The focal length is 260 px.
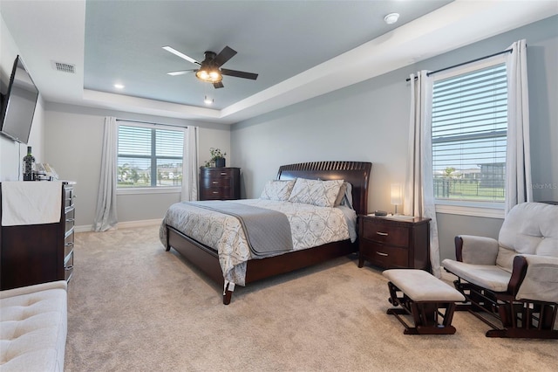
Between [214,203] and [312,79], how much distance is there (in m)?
2.39

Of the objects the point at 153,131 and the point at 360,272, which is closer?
the point at 360,272

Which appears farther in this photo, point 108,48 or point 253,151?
point 253,151

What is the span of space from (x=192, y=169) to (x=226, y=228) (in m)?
4.49

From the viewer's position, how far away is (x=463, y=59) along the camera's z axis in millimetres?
2988

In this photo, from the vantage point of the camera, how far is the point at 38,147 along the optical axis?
14.4 feet

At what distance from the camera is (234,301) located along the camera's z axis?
8.14 ft

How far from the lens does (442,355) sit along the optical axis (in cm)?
173

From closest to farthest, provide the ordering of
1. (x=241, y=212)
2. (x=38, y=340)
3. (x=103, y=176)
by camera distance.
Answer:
(x=38, y=340), (x=241, y=212), (x=103, y=176)

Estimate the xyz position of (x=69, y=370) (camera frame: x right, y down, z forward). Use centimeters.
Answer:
(-126, 110, 157)

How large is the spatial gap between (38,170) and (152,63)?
6.69 ft

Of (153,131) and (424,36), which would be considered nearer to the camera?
(424,36)

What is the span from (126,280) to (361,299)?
2.55 m

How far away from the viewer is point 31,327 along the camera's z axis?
4.03 feet

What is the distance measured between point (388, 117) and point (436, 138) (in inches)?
27.5

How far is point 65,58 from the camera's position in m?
3.09

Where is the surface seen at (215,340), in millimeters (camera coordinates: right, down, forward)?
(-456, 1111, 1890)

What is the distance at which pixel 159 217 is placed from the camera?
636 centimetres

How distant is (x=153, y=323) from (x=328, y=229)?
2118 millimetres

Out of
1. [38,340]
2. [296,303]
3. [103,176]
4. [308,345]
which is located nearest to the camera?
[38,340]

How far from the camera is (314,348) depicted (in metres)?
1.80

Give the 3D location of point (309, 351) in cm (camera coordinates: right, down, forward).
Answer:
(21, 112, 177)

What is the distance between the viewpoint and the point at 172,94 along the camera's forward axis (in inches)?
209
